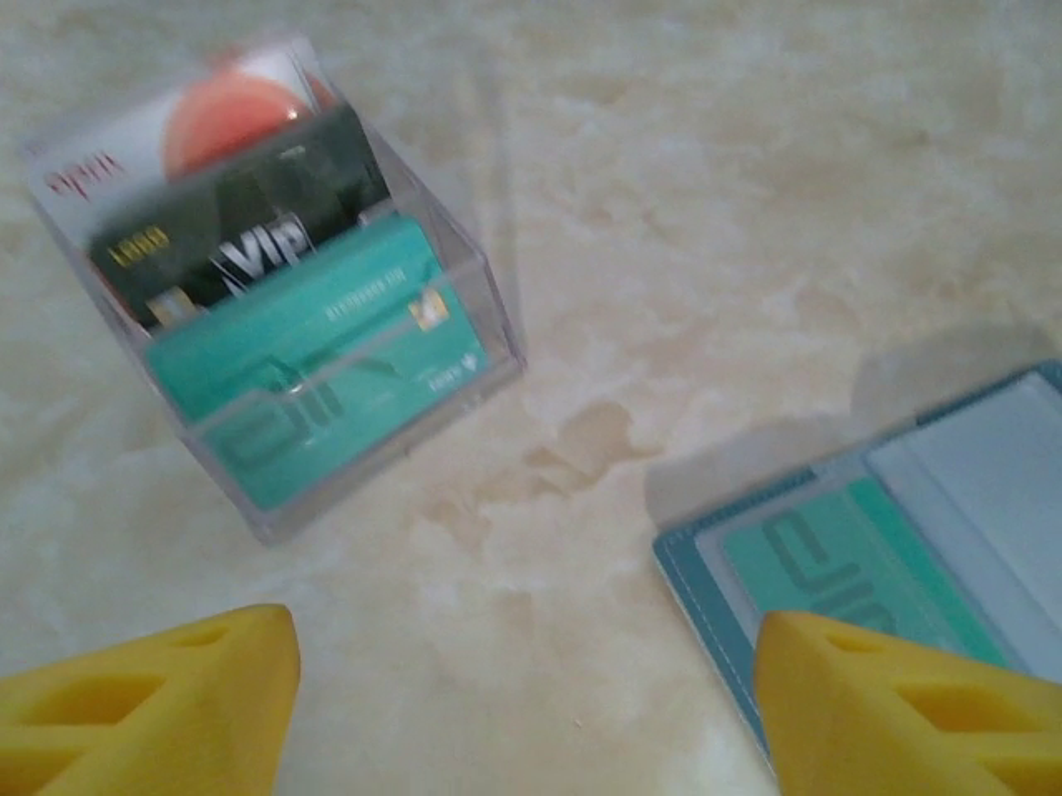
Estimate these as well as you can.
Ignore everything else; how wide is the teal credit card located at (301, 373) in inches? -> roughly 2.4 inches
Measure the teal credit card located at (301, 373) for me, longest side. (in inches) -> I'd say 3.4 inches.
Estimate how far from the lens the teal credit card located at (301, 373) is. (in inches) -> Approximately 7.7 inches.
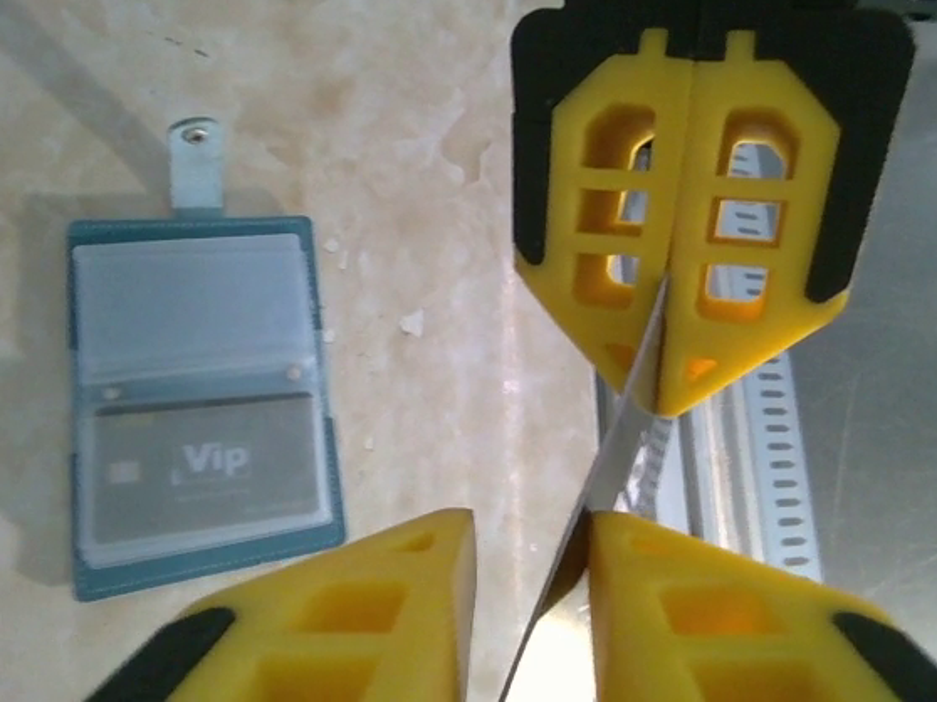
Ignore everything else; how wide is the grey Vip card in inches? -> roughly 2.1 inches
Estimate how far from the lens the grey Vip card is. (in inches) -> Approximately 10.8 inches.
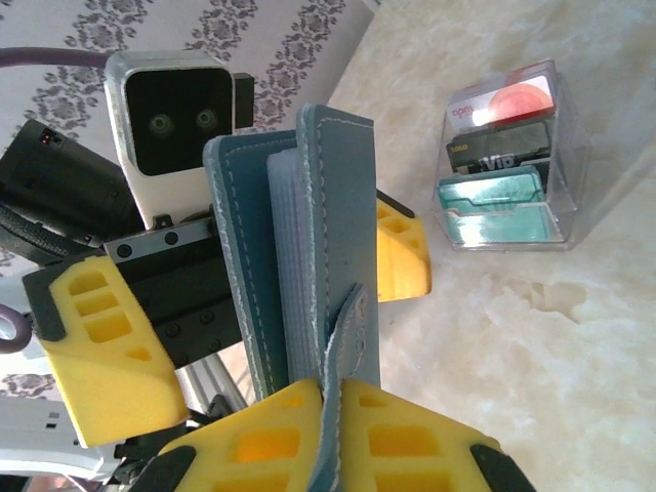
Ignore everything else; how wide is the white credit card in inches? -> roughly 0.9 inches
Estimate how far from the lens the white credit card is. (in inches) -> Approximately 11.8 inches.
